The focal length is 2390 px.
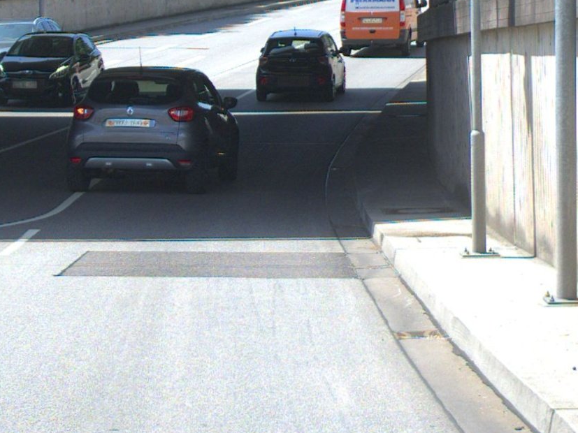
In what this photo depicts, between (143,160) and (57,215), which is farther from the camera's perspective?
(143,160)

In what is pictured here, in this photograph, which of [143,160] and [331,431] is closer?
[331,431]

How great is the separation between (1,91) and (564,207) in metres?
35.8

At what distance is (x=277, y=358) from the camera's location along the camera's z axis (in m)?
14.2

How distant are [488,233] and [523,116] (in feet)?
5.33

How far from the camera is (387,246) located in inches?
891

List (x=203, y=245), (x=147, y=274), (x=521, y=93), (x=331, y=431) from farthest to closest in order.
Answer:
(x=203, y=245), (x=521, y=93), (x=147, y=274), (x=331, y=431)

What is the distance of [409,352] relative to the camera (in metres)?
14.6

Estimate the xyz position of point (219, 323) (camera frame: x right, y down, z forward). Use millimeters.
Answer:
(-467, 716, 16076)

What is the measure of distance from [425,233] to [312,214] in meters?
4.93

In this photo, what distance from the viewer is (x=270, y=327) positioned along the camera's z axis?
15.8 metres

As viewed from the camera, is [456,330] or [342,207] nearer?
[456,330]

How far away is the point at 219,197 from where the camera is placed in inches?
1141

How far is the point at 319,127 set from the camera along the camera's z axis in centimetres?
4345

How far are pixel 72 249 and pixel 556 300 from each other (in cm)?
707

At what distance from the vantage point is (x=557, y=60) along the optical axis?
18750 millimetres

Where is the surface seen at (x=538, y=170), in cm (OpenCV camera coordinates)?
(210, -38, 2019)

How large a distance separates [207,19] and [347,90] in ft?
96.6

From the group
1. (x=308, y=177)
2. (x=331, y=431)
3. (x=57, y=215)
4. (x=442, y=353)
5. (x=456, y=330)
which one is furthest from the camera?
(x=308, y=177)

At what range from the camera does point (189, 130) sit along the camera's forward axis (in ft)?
95.6

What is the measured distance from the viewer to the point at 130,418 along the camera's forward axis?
11622 millimetres

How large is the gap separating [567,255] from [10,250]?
19.0ft

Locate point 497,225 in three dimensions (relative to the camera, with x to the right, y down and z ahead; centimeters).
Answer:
(200, 9, 2292)
